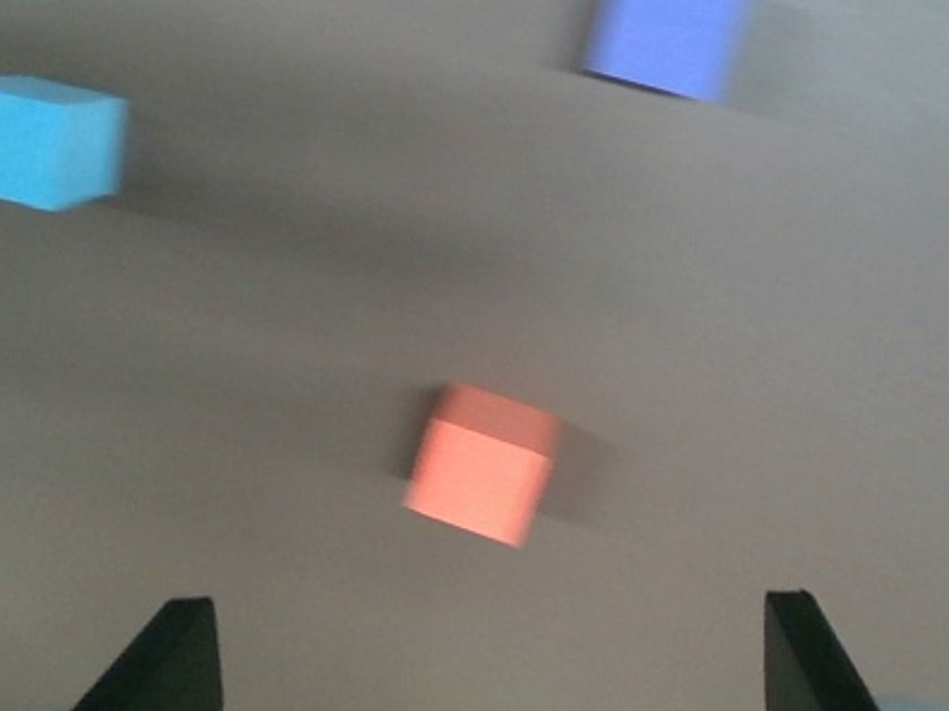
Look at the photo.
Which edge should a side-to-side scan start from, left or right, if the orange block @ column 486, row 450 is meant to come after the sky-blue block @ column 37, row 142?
left
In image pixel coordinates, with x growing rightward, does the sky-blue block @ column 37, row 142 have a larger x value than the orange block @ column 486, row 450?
no
